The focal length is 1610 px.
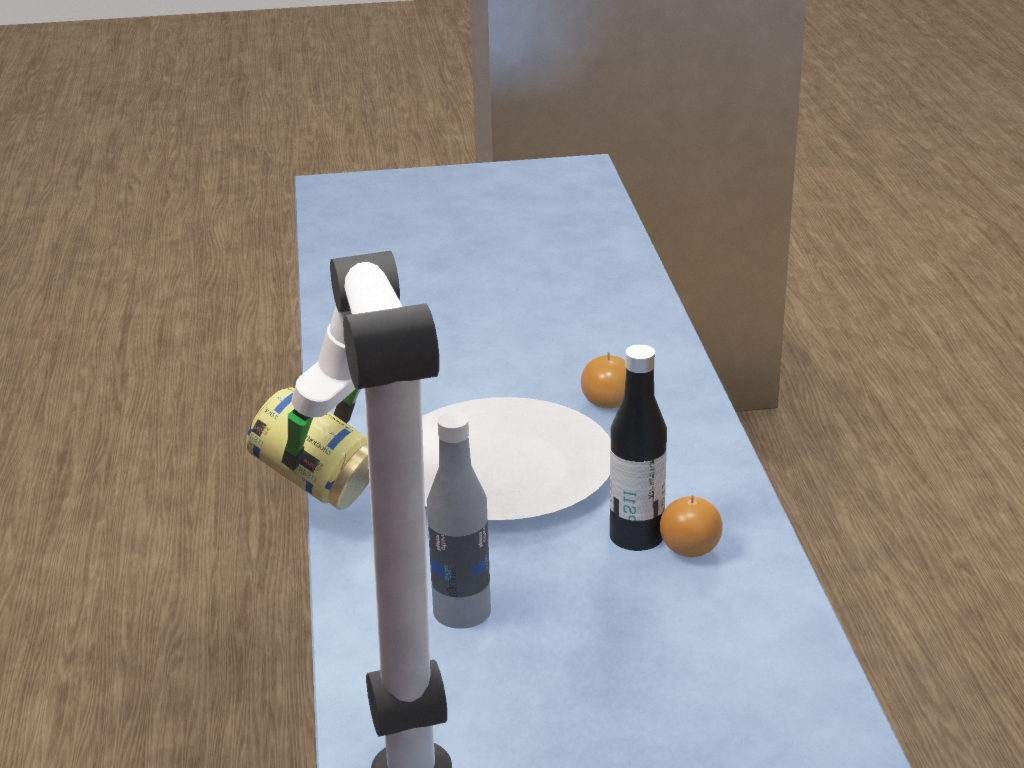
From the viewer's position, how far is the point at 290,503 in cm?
309.4

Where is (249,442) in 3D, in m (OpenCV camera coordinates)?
(-0.286, 0.064, 1.749)

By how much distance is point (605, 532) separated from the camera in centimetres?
178.0

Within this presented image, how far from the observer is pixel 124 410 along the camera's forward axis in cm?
341.4

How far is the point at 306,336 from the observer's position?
2.195 meters

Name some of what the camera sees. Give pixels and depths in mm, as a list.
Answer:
- bottle [458,531]: 1579 mm

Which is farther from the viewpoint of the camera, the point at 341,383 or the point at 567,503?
the point at 567,503

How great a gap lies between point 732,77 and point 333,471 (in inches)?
60.89

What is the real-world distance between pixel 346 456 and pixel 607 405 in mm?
401

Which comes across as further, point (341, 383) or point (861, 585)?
point (861, 585)

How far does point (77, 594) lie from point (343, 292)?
149.7cm

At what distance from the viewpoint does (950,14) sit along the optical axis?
5662mm

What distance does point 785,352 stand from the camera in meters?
3.568

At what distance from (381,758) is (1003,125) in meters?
3.811

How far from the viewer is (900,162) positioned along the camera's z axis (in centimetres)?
450.1

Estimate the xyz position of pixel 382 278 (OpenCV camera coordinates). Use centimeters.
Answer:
(-11.7, -9.6, 145.6)

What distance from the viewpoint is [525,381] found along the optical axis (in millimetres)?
2074

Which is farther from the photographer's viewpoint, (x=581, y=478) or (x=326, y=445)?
(x=581, y=478)
